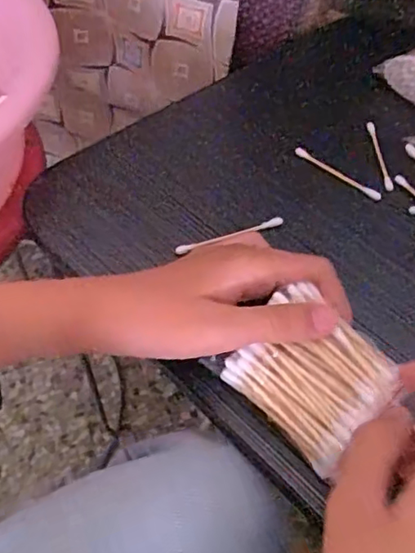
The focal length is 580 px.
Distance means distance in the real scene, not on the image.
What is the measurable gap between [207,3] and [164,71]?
0.268 ft

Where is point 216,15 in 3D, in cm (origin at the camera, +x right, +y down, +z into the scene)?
(0.8, -22.3, 49.9)

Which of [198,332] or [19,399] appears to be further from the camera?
[19,399]

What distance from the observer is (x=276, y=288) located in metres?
0.281

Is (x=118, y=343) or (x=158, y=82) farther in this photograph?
(x=158, y=82)

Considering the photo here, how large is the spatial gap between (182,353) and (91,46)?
1.330ft

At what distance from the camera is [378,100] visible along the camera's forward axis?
44.7 centimetres

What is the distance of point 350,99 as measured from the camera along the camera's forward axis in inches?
17.44

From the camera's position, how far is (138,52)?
0.547m

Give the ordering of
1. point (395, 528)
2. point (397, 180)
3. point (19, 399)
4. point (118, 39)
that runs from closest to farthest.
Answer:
1. point (395, 528)
2. point (397, 180)
3. point (118, 39)
4. point (19, 399)

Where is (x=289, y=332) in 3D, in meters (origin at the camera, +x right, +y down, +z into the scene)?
(0.037, 0.026, 0.263)

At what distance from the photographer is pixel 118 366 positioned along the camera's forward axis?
2.815 feet

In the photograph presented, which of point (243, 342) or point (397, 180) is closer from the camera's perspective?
point (243, 342)

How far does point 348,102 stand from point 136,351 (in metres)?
0.275

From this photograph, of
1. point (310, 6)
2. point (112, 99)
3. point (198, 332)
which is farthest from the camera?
point (112, 99)

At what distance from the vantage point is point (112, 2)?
20.27 inches

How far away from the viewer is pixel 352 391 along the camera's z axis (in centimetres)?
26.2

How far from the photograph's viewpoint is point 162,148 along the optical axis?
0.417m

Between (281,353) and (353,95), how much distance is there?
264 mm

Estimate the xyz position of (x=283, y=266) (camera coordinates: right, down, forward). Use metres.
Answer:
(0.037, -0.005, 0.282)

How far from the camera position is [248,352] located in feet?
0.900

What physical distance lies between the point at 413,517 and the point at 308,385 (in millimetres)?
82

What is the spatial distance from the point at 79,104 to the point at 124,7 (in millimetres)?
155
